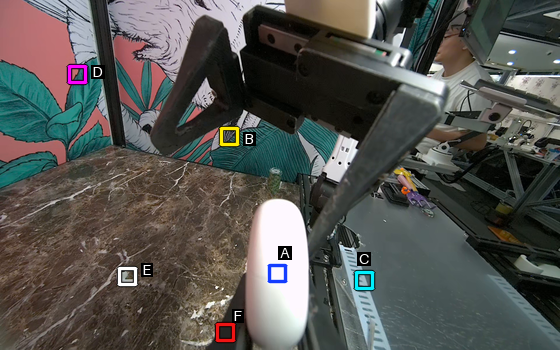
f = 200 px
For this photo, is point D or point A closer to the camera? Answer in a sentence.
Comparing point D and point A, the smaller distance from the camera belongs to point A.
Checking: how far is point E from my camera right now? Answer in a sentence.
The depth of point E is 13.1 in.
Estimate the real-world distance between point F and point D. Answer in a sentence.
The Euclidean distance from point F to point D measures 34.3 in.
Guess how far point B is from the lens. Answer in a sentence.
Point B lies at roughly 29.9 in from the camera.
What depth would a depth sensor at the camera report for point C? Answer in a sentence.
From the viewpoint of this photo, point C is 16.1 in away.
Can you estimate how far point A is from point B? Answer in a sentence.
Measured in 3D, the distance from point B to point A is 29.0 in.
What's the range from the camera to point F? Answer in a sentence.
Point F is at a depth of 2.6 in.
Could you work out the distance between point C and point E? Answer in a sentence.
A straight line from point C to point E would be 17.5 in long.
